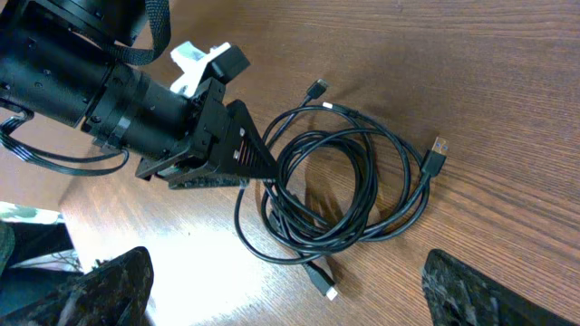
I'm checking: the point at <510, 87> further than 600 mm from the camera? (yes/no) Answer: No
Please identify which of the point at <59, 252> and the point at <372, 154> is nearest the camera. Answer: The point at <372, 154>
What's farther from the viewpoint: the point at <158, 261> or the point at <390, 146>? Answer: The point at <158, 261>
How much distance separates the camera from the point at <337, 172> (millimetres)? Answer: 318 mm
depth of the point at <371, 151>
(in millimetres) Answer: 292 mm
